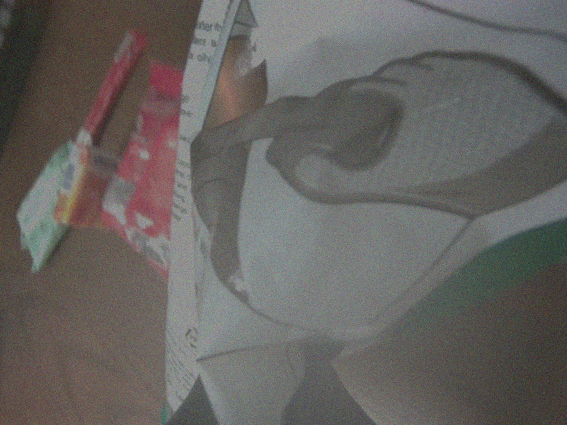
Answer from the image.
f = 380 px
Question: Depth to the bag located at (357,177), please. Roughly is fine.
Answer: Roughly 0.07 meters from the viewpoint.

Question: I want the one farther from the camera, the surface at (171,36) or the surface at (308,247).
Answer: The surface at (171,36) sits farther back.

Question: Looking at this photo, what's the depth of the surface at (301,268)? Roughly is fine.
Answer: It's about 0.07 meters away.

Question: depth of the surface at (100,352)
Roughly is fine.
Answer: Estimated at 0.35 meters.

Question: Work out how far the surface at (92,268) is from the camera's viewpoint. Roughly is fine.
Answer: Somewhere near 0.38 meters.

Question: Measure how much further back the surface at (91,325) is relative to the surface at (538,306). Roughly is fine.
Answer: The surface at (91,325) is 0.17 meters farther back.

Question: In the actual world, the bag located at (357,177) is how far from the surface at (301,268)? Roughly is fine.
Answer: About 0.02 meters apart.

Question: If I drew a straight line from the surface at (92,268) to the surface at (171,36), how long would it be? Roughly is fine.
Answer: Roughly 0.25 meters in a straight line.

